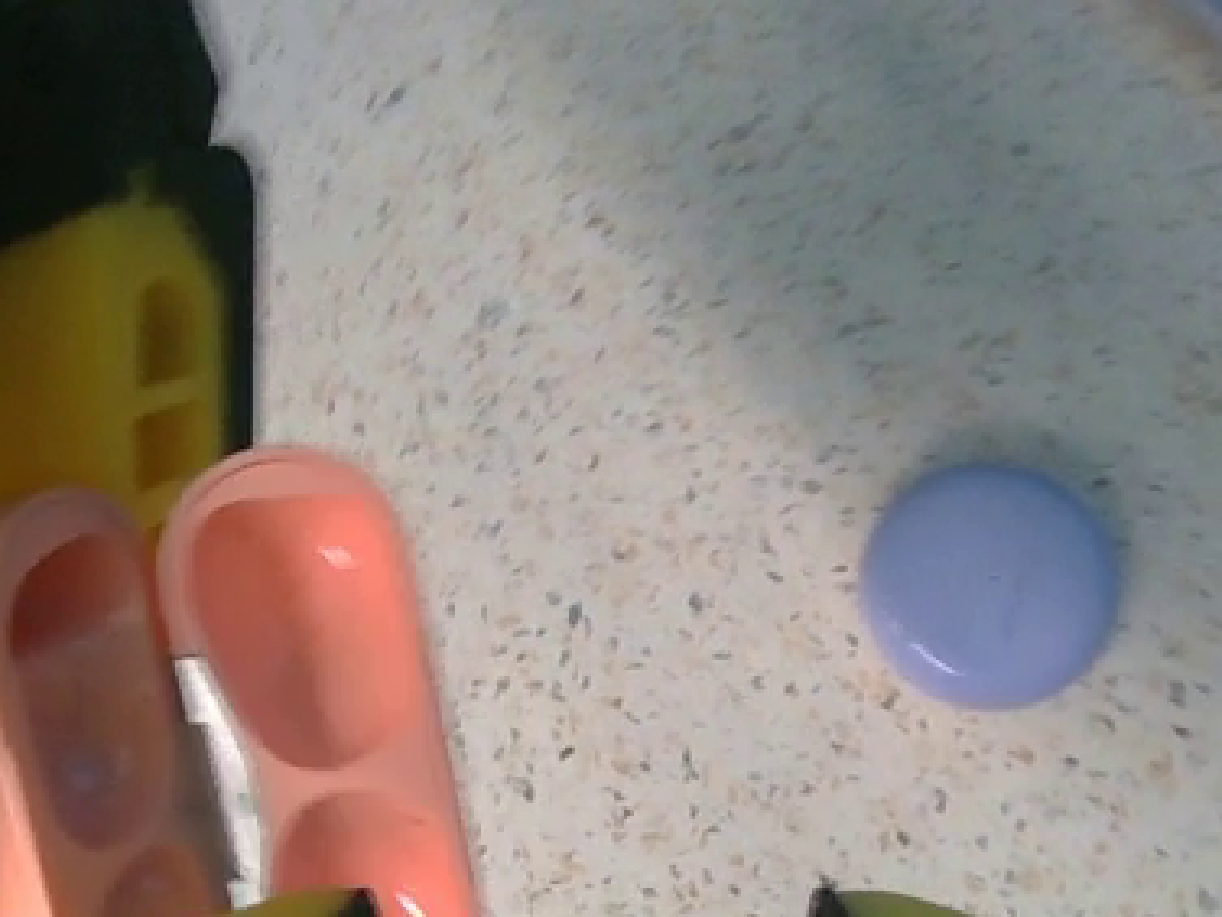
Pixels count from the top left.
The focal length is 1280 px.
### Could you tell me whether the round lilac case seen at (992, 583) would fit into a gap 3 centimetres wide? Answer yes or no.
no

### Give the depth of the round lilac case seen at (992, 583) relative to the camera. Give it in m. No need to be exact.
approximately 0.24 metres

